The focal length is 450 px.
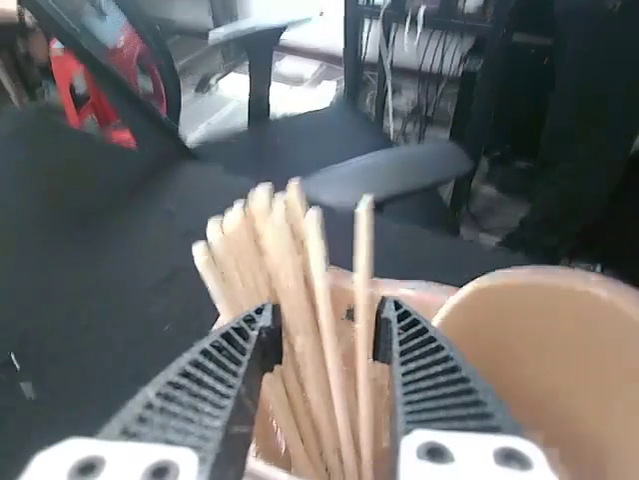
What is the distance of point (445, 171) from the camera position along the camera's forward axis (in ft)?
1.35

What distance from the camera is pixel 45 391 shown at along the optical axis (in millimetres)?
307

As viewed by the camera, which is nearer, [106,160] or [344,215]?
[344,215]

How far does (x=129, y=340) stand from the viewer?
32.8cm

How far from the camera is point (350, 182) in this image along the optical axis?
0.41 meters

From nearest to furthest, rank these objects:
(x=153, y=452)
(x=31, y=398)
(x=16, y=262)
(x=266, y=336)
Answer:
(x=153, y=452) < (x=266, y=336) < (x=31, y=398) < (x=16, y=262)

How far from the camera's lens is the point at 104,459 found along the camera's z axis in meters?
0.07

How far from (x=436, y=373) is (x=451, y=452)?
0.070 ft

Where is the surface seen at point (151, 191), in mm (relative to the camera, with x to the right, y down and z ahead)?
(-154, -40, 430)

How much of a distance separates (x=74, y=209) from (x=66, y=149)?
101 millimetres

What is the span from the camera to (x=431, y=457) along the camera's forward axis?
0.07 metres

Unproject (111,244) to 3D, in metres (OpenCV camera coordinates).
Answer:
(-0.174, 0.009, 0.390)

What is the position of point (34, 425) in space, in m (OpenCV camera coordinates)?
(-0.180, 0.123, 0.292)

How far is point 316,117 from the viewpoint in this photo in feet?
2.23

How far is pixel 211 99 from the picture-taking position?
1.51 metres

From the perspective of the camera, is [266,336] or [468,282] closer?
[266,336]

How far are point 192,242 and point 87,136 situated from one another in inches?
8.51

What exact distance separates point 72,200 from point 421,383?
0.43 m

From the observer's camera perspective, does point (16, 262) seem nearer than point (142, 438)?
No

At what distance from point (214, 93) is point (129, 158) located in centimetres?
115.2

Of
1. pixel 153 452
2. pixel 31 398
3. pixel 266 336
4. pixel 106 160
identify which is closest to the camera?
pixel 153 452

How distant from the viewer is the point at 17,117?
534 mm

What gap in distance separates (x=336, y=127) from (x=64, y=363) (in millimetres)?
468
